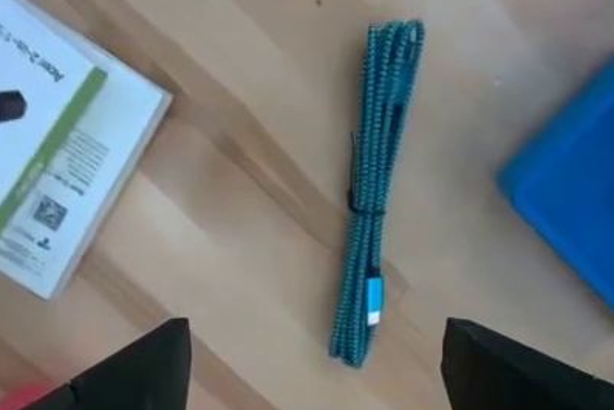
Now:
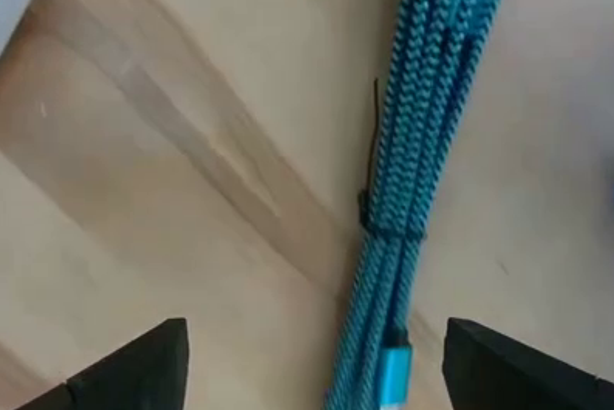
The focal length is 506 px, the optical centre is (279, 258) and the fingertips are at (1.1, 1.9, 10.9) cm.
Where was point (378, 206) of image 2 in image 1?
[358, 198]
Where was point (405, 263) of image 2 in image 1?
[375, 229]
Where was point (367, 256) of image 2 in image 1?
[353, 226]
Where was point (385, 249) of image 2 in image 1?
[363, 221]
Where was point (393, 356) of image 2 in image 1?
[372, 283]
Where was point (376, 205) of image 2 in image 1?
[357, 197]
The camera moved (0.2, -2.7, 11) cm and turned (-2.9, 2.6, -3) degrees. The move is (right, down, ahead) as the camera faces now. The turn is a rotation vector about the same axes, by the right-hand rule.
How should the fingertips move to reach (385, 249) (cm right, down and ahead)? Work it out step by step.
Same point in image 1: (363, 221)
Lens distortion: small
With the camera's turn undone = (363, 221) rotated by (2.9, -2.6, 3) degrees = (342, 199)
Shift in y = 199 - 249 = -50 px
Pixels from centre = 199 - 258 = -59 px
Depth = (focal length * move down - pixels from centre * move ahead) / shift = (506 * (-2.7) - (-59) * 11) / (-50) = (-1366.2 - (-649)) / (-50) = -717.2 / (-50) = 14.3 cm
Right of the camera = (x - centre x) * depth / focal length = (385 - 279) * 14.3 / 506 = 3.0 cm
Down from the camera = (y - centre y) * depth / focal length = (249 - 258) * 14.3 / 506 = -0.3 cm
Offset = (right, down, depth) - fingertips = (3.0, -0.3, 14.3) - (1.1, 1.9, 10.9) = (1.9, -2.2, 3.4) cm
Between the fingers? no
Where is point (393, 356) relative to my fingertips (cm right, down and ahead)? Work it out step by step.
Same point in image 1: (372, 283)
Lens distortion: small
With the camera's turn undone = (372, 283) rotated by (2.9, -2.6, 3) degrees = (348, 261)
Shift in y = 261 - 356 = -95 px
Pixels from centre = 261 - 258 = 3 px
Depth = (focal length * move down - pixels from centre * move ahead) / shift = (506 * (-2.7) - 3 * 11) / (-95) = (-1366.2 - 33) / (-95) = -1399.2 / (-95) = 14.7 cm
Right of the camera = (x - centre x) * depth / focal length = (393 - 279) * 14.7 / 506 = 3.3 cm
Down from the camera = (y - centre y) * depth / focal length = (356 - 258) * 14.7 / 506 = 2.8 cm
Offset = (right, down, depth) - fingertips = (3.3, 2.8, 14.7) - (1.1, 1.9, 10.9) = (2.2, 0.9, 3.8) cm
Between the fingers? no
